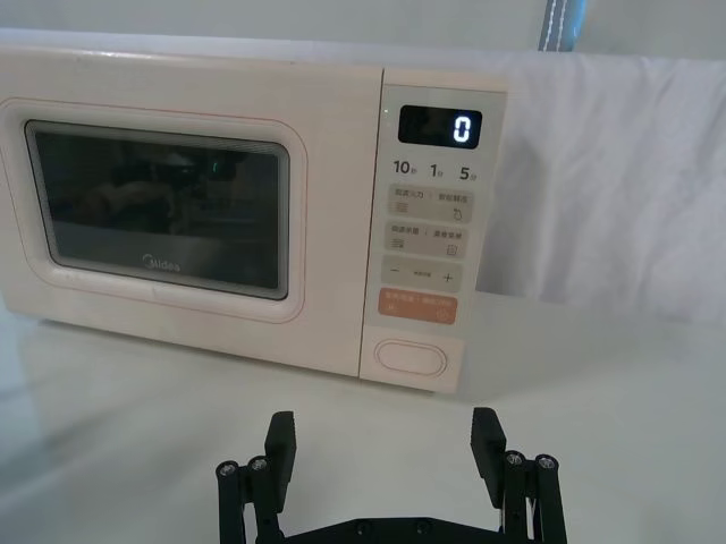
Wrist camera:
The real-world length of the button at pixel x=413, y=358 comes to approximately six centimetres.
From where the picture was taken, the button at pixel x=413, y=358 is about thirty-six centimetres away.
